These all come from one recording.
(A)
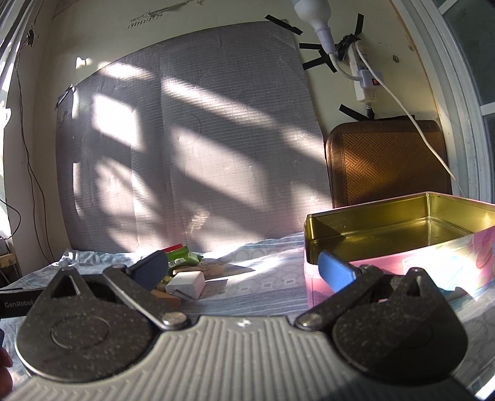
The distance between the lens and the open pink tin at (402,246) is 34.6 centimeters.
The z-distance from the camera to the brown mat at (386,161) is 44.9 centimeters.
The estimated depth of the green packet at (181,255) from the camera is 35.9 centimeters.
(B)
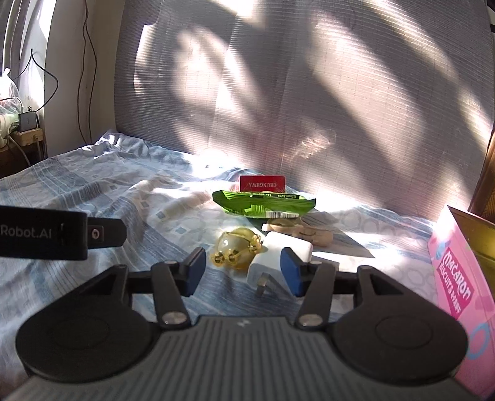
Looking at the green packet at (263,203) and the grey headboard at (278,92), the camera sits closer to the green packet.
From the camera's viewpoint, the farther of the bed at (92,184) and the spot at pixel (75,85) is the spot at pixel (75,85).
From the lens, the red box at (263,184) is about 27.2 centimeters away.
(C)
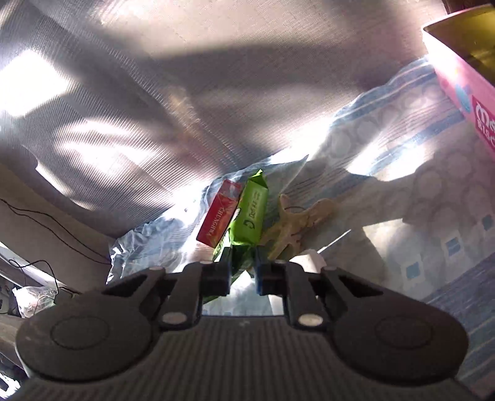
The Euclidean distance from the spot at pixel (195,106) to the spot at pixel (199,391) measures 29.4 centimeters.
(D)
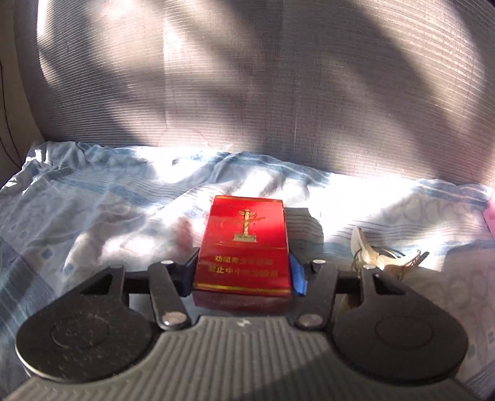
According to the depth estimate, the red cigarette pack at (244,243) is 12.7 centimeters from the camera.
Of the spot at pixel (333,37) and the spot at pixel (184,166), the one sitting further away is the spot at pixel (184,166).
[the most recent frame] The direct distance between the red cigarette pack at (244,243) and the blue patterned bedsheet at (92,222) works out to 14.3 centimeters.
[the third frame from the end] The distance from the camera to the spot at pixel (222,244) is 19.7 centimeters.
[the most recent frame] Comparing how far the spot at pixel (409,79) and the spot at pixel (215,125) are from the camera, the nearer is the spot at pixel (409,79).
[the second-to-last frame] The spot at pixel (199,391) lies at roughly 3.3 centimeters from the camera.
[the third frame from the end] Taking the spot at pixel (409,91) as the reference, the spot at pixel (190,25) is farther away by 9.6 centimeters.
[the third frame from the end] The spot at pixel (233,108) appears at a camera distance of 38.0 centimeters.
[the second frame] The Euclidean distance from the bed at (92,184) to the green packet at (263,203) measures 25.8 centimeters.
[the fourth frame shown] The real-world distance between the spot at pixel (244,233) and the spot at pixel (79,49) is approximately 30.5 centimeters.
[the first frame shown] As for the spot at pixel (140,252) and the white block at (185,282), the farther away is the spot at pixel (140,252).
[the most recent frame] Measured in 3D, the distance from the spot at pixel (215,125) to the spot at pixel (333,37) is 15.5 centimeters.
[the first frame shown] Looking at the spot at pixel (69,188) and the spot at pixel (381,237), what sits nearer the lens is the spot at pixel (381,237).
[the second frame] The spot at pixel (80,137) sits 55.7 centimeters from the camera.
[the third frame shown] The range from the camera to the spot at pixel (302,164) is 22.0 centimeters.
